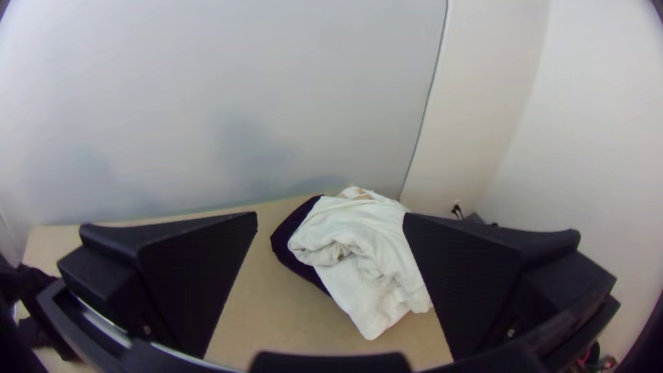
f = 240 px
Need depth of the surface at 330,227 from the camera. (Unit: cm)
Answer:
Its depth is about 36.3 cm.
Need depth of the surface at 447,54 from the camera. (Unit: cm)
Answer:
Its depth is about 62.6 cm.
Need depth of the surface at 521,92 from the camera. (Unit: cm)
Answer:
Its depth is about 98.1 cm.
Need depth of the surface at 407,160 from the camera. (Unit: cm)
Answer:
Its depth is about 82.7 cm.
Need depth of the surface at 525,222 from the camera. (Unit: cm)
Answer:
Its depth is about 117.3 cm.
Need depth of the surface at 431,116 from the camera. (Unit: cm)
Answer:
Its depth is about 74.4 cm.
